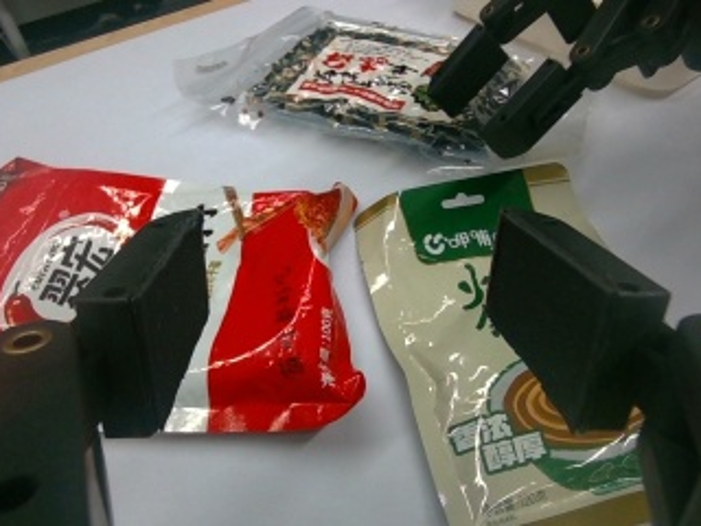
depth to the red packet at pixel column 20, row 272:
229 mm
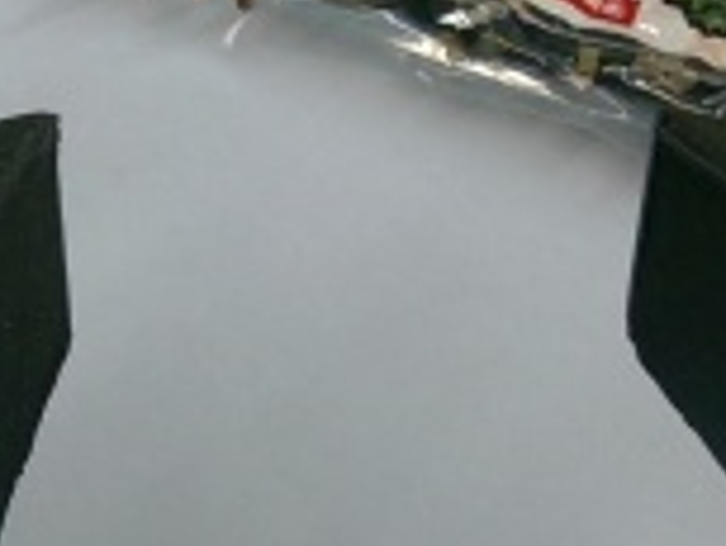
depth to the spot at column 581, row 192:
246 mm
